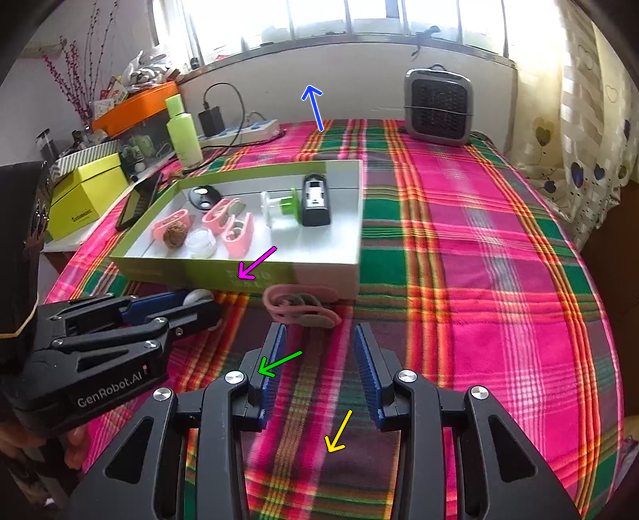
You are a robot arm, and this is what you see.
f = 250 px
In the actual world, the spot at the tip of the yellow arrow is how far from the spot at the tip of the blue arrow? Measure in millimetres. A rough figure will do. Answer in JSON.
{"estimate_mm": 683}
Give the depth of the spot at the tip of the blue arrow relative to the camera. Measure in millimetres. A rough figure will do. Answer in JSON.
{"estimate_mm": 502}
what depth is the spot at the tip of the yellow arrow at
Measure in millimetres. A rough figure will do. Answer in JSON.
{"estimate_mm": 102}
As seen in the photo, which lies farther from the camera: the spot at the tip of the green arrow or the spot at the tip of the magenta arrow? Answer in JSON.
{"estimate": "spot at the tip of the magenta arrow"}
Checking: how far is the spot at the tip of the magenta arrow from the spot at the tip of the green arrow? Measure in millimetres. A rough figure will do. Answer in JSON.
{"estimate_mm": 92}
